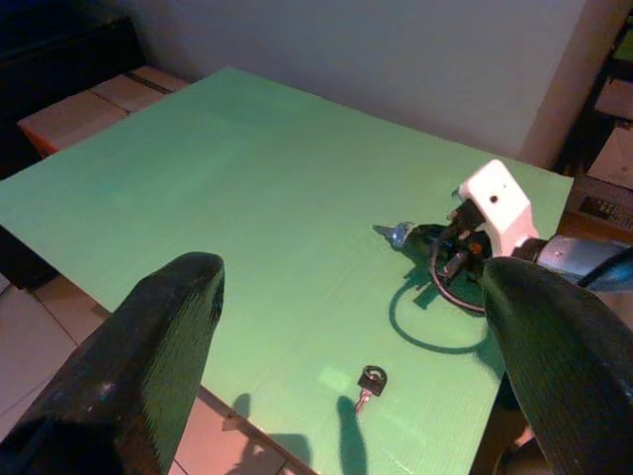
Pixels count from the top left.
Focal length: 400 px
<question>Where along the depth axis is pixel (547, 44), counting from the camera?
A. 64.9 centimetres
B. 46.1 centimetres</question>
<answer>B</answer>
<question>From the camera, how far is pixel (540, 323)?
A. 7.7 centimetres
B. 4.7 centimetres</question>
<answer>A</answer>
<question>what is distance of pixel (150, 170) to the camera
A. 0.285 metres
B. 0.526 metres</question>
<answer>B</answer>
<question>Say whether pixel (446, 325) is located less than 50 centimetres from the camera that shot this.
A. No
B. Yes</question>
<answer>B</answer>
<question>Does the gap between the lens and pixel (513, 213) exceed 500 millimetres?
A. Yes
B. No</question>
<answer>B</answer>
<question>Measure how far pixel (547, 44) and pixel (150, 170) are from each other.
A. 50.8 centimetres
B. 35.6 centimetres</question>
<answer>A</answer>
